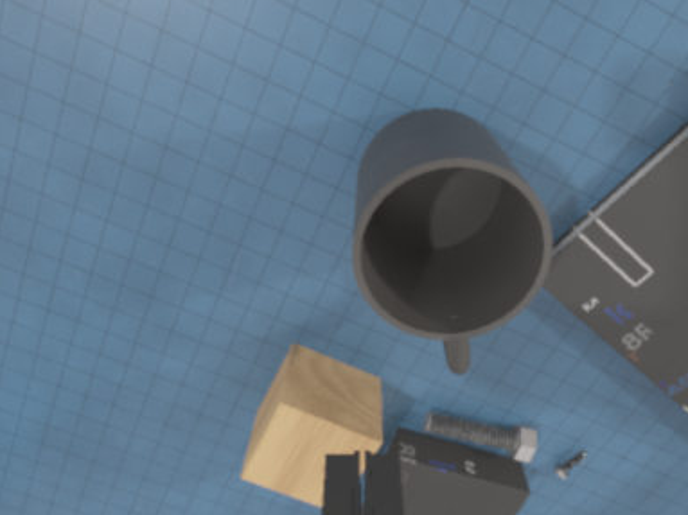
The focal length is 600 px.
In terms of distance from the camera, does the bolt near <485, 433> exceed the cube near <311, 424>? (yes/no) yes
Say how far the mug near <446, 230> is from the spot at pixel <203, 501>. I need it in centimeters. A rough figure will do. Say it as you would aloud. twenty-four centimetres
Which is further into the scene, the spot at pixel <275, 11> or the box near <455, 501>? the box near <455, 501>
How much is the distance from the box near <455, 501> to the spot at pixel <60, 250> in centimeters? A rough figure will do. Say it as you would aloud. twenty-six centimetres
